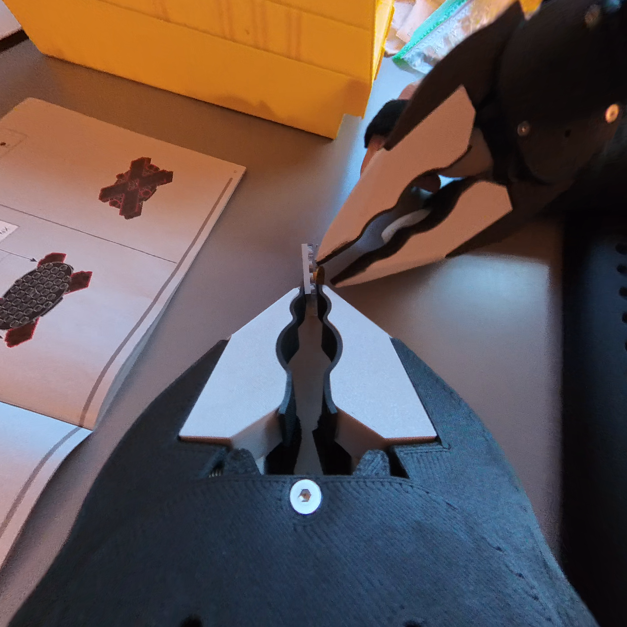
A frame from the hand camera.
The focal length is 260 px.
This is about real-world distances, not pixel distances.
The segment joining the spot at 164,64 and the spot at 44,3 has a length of 8 centimetres.
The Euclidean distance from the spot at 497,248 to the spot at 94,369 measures 29 centimetres.
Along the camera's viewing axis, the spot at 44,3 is 19 centimetres out.
